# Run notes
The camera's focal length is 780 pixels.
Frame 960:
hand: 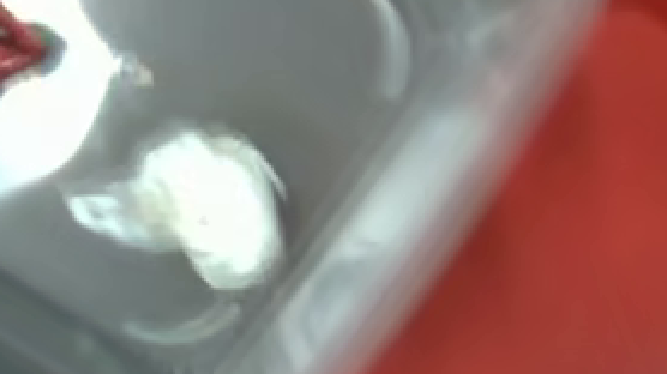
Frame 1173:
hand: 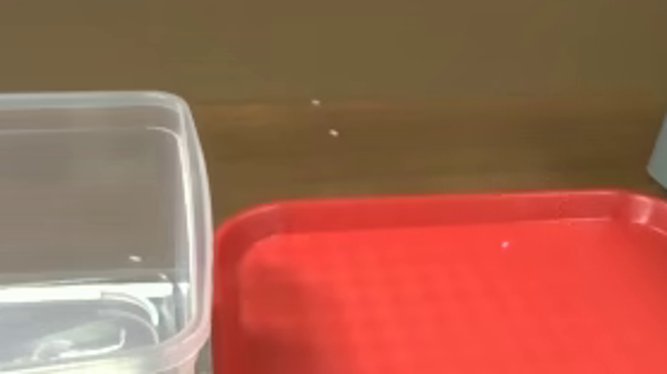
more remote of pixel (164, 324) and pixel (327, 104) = pixel (327, 104)
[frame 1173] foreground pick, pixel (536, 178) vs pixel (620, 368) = pixel (620, 368)
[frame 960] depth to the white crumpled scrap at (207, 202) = 0.251 metres
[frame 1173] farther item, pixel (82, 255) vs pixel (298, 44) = pixel (298, 44)
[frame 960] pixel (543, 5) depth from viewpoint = 0.189 metres
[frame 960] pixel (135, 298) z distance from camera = 0.275 metres
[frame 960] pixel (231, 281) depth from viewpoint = 0.268 metres
